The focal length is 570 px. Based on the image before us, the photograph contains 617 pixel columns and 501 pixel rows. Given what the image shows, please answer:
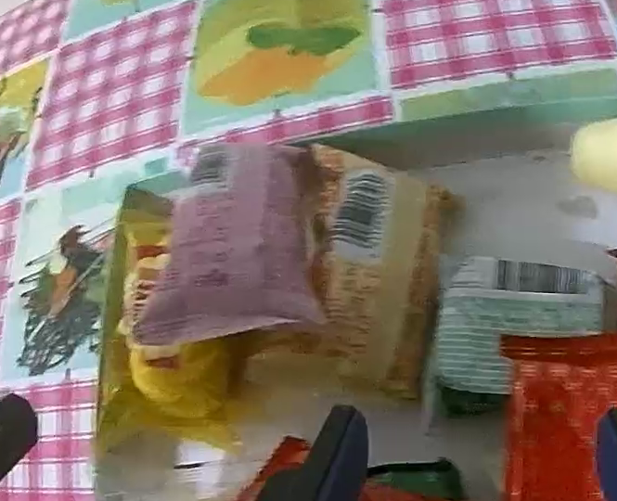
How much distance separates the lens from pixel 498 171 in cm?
24.5

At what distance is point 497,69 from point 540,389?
17.8 centimetres

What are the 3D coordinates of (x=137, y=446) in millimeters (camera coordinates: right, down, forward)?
(-78, 82, 231)

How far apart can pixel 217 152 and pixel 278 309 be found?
7.7 centimetres

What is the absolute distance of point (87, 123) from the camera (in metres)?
0.352

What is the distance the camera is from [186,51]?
0.348 metres

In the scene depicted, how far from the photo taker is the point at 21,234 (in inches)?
13.27

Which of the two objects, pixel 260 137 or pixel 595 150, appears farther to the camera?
pixel 260 137

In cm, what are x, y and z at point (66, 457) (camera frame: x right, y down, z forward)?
(-12.9, 10.0, 26.0)

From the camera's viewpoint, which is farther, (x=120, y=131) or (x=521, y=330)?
(x=120, y=131)

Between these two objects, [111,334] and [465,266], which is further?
[111,334]

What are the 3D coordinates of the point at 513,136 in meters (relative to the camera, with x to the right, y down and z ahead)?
(0.090, -0.052, 0.241)

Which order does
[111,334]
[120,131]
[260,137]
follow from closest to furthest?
[111,334] → [260,137] → [120,131]

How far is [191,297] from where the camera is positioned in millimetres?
182

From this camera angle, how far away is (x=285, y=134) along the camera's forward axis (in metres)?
0.297

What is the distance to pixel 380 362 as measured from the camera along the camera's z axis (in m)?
0.195

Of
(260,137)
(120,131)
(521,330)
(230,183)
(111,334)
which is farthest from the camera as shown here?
(120,131)

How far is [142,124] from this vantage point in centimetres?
33.4

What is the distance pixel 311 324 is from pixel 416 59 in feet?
0.569

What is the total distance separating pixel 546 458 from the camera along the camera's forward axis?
15.9cm

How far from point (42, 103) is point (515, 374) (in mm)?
370

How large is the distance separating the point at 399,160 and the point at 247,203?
8.9cm

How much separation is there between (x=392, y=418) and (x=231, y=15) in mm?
269
